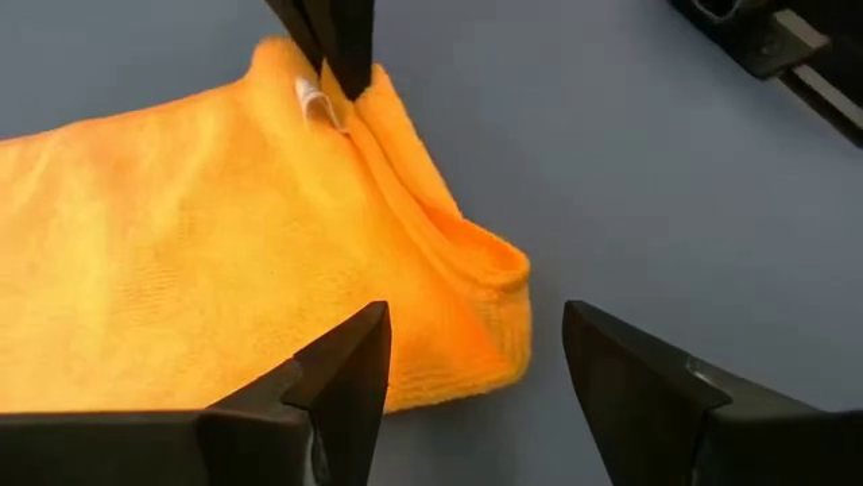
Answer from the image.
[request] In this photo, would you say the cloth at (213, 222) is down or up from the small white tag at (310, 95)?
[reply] Down.
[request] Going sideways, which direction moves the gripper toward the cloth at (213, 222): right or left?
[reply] Left.
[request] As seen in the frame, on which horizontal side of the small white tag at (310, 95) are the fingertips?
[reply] Right.
